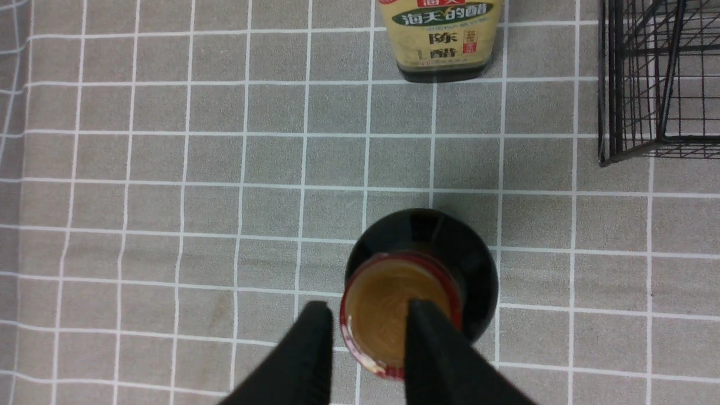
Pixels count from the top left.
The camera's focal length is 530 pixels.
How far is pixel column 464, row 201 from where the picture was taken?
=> about 0.383 m
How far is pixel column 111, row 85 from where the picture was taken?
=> about 0.441 m
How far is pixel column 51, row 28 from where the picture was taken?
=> about 0.456 m
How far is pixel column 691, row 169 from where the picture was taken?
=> about 0.358 m
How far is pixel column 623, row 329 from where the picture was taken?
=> about 0.358 m
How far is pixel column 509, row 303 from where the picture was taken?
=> about 0.372 m
